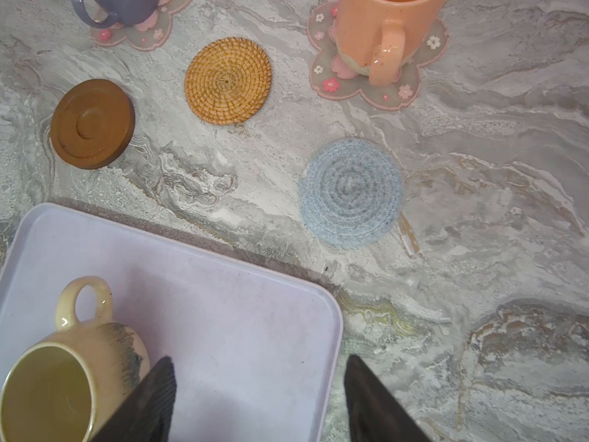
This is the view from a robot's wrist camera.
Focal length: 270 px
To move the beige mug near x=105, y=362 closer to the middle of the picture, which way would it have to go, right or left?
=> Right
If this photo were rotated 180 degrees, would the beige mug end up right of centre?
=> Yes
